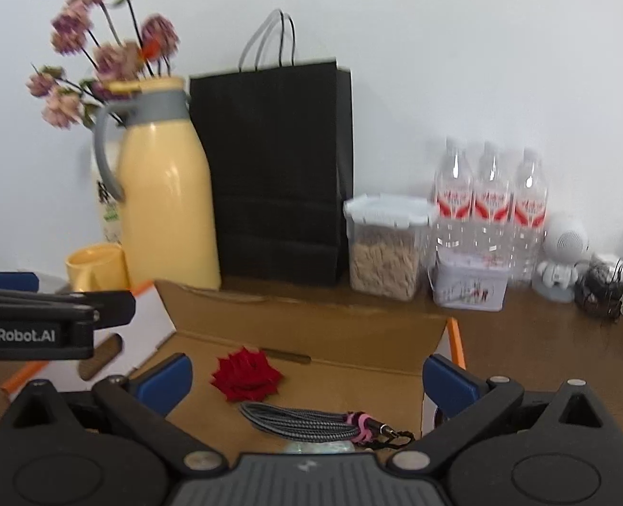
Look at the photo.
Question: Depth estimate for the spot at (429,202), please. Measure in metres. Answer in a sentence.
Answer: The estimated depth of the spot at (429,202) from the camera is 0.553m.

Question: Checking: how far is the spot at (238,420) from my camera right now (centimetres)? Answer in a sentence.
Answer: Relative to the camera, the spot at (238,420) sits at a depth of 27.6cm.

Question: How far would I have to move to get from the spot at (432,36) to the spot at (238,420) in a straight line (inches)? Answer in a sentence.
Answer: The straight-line distance between the spot at (432,36) and the spot at (238,420) is 22.9in.

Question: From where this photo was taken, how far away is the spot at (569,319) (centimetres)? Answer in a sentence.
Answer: The distance from the camera to the spot at (569,319) is 41.4cm.

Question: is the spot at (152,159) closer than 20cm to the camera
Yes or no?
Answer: no

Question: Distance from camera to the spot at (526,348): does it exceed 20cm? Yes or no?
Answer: yes

